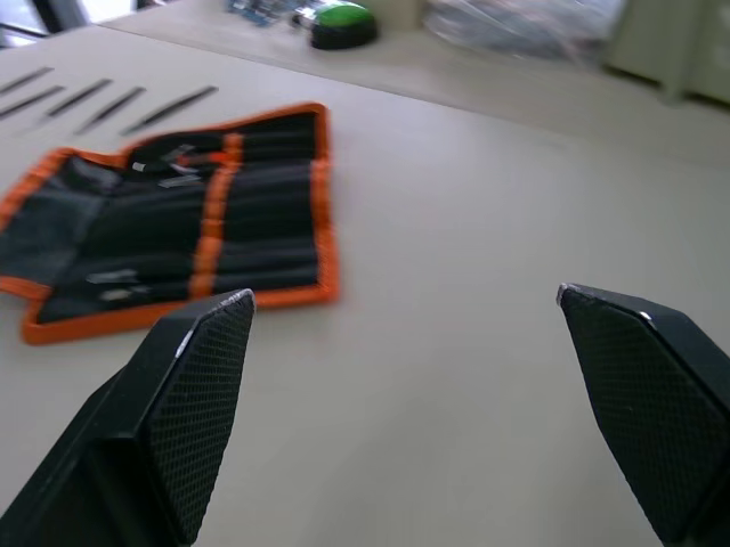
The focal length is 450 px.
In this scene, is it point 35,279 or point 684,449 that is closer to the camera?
point 684,449

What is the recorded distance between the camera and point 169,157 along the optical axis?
33.6cm

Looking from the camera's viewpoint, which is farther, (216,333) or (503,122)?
(503,122)

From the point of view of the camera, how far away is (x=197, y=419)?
0.070 meters

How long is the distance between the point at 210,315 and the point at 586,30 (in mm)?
382

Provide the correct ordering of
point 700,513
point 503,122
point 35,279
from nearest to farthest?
point 700,513 < point 35,279 < point 503,122

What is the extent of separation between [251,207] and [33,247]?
134 millimetres

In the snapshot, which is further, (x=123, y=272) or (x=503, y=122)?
(x=503, y=122)

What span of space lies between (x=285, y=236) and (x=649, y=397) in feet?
0.677

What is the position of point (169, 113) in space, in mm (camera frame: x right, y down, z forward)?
(-176, -141, 403)

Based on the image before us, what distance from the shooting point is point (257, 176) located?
0.979ft

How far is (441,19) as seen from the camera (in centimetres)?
43.8

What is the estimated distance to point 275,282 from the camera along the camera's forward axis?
0.226 metres

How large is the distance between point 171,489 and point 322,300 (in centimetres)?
15.2

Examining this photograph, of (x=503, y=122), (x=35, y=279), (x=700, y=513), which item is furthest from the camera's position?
(x=503, y=122)

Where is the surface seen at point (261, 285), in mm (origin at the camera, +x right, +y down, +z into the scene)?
(-51, 8, 225)

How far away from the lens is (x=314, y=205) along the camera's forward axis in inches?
10.41

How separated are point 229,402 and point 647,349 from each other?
0.241 feet

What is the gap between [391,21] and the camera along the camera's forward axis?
19.55 inches

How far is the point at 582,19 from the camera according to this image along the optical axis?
351 mm

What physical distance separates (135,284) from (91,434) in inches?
8.04

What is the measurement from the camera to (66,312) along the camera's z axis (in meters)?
0.228

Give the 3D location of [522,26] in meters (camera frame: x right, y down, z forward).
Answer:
(0.137, -0.208, 0.381)
